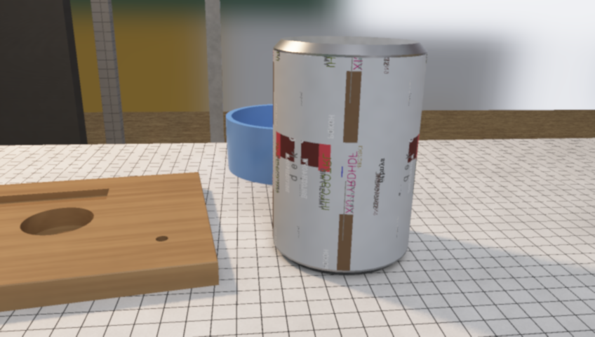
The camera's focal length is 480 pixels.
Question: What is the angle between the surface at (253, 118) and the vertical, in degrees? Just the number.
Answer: 0

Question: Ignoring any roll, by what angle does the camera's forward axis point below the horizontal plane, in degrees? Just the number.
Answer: 18

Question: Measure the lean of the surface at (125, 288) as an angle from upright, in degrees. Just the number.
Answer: 0

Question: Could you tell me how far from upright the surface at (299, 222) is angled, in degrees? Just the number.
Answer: 0

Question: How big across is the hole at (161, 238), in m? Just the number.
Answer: 0.006

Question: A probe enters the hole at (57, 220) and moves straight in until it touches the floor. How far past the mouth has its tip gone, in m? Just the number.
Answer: 0.011

